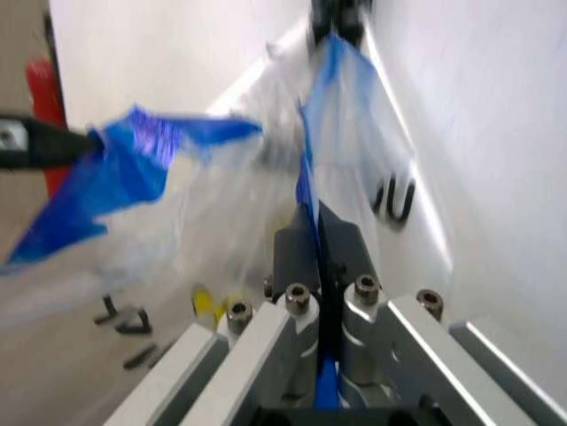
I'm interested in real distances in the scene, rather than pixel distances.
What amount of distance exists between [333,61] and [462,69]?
114 millimetres

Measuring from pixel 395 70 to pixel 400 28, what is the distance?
0.028 meters

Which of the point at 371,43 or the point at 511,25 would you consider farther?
the point at 371,43

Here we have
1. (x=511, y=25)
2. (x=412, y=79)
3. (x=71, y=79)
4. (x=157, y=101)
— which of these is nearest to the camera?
(x=511, y=25)

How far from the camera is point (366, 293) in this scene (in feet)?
0.281

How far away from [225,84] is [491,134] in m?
0.322

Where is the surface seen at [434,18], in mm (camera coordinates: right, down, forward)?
(138, -132, 254)

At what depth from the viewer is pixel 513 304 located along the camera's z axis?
26.4 centimetres

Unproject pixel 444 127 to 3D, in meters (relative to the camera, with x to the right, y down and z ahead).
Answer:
(0.154, -0.062, 0.267)

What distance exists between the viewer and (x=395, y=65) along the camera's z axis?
0.920ft

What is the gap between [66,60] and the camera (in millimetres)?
697

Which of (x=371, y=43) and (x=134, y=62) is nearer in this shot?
(x=371, y=43)

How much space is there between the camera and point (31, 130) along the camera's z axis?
153 millimetres

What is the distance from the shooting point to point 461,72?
0.251 metres

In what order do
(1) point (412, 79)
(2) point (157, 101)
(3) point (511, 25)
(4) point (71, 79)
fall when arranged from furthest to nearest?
1. (4) point (71, 79)
2. (2) point (157, 101)
3. (1) point (412, 79)
4. (3) point (511, 25)

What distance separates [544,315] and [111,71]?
728mm

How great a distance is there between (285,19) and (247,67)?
72mm

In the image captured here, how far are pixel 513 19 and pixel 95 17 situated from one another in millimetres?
687

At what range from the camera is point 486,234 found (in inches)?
10.44

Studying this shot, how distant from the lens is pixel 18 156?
153 mm

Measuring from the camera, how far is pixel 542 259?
0.245m

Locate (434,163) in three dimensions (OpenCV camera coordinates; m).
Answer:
(0.150, -0.038, 0.278)
